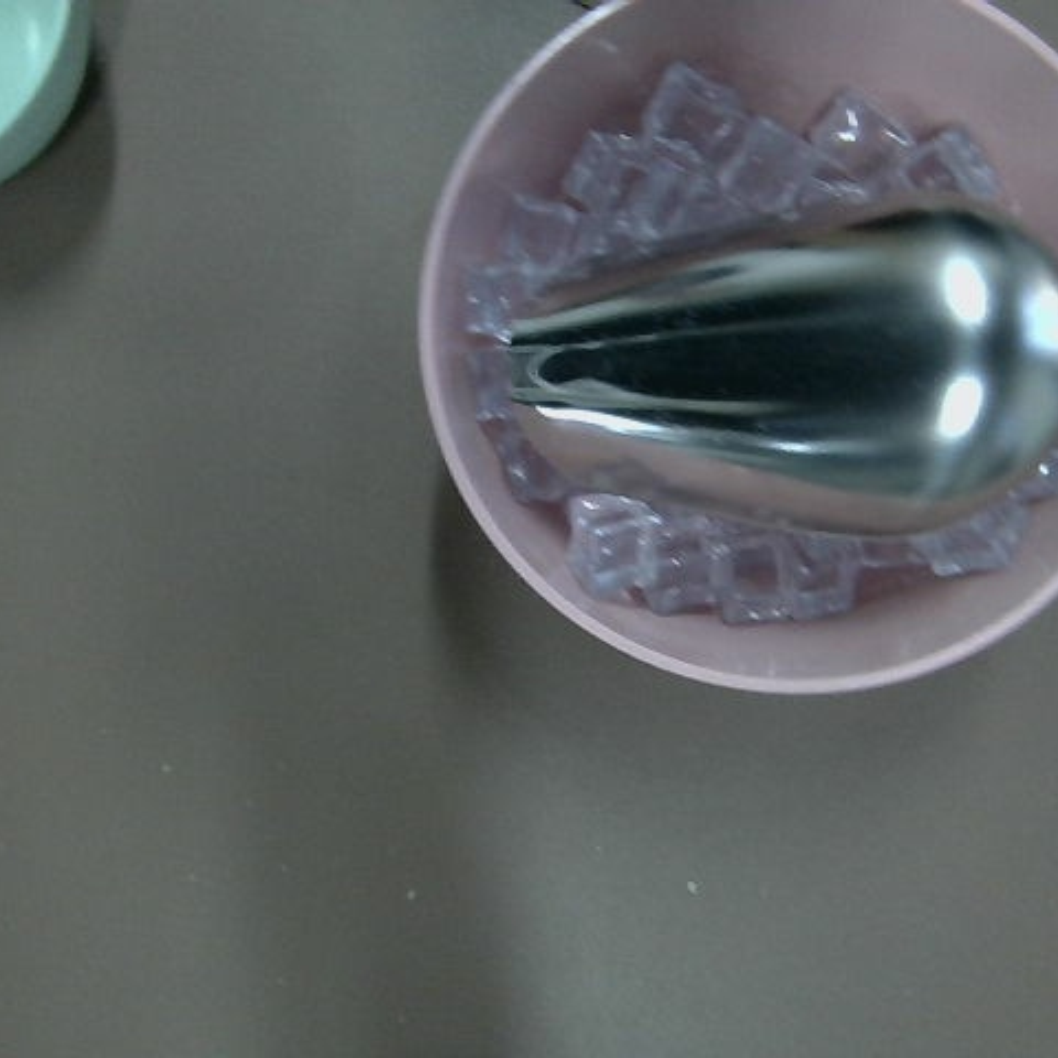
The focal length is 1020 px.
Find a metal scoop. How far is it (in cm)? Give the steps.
Position in the image: (871, 375)
Edge pixels: (855, 223), (915, 530)
Apparent size = sqrt((915 - 855)^2 + (530 - 223)^2) = 313 px
Actual size: about 8.2 cm
Distance from the camera = focal length * actual size / apparent size = 1020 * 8.2 / 313 = 26.7 cm
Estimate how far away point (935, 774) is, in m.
0.359
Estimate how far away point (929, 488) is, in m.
0.264
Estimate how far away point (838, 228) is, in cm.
26.5
